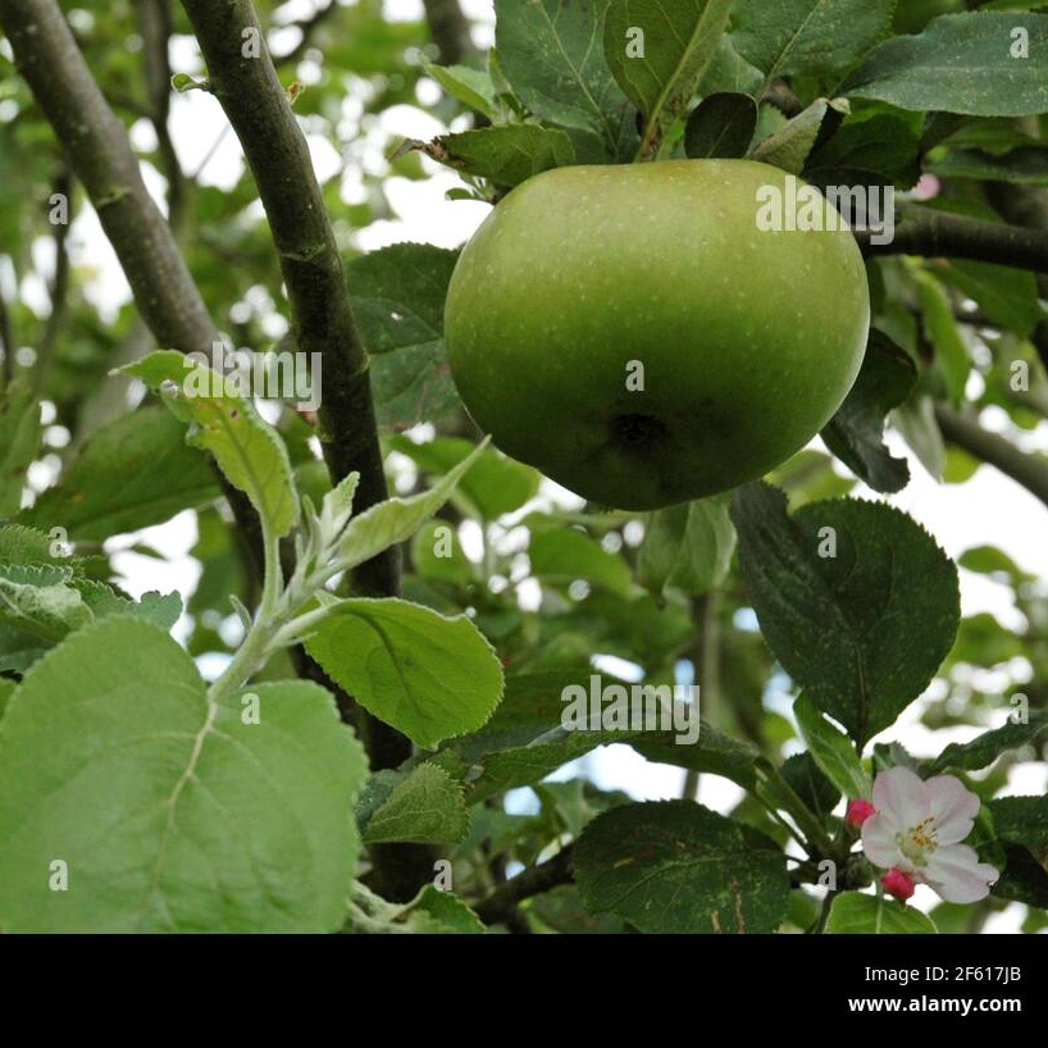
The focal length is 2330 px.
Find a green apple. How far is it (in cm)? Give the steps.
Position in the image: (657, 324)
Endpoints: (451, 347), (867, 304)
Apparent span = √((867 − 451)² + (347 − 304)²) = 418 px
Physical span ≈ 9.0 cm
Distance from the camera = focal length × physical span ÷ apparent span = 2330 × 9.0 ÷ 418 = 50.2 cm
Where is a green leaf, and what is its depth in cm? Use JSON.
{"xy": [167, 797], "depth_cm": 37.9}
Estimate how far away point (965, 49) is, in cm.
53.5
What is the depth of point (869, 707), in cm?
56.1
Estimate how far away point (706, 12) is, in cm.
50.7
